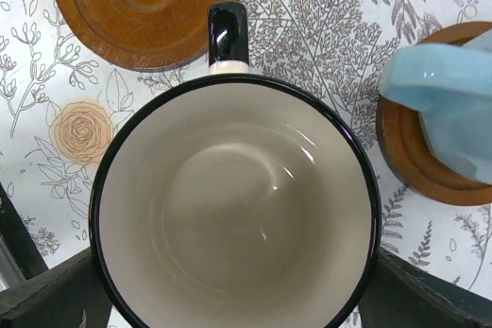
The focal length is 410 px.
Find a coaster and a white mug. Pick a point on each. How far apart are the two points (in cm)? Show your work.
Coaster: pixel (133, 9), depth ≈ 24.1 cm
White mug: pixel (236, 198), depth ≈ 14.3 cm
Difference in the image plane ≈ 12.8 cm
Depth difference = 24.1 - 14.3 = 9.8 cm
Total distance = sqrt(difference in the image plane^2 + depth difference^2) = sqrt(12.8^2 + 9.8^2) = 16.1 cm
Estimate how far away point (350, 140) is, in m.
0.121
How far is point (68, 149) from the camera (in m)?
0.261
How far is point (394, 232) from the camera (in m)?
0.266
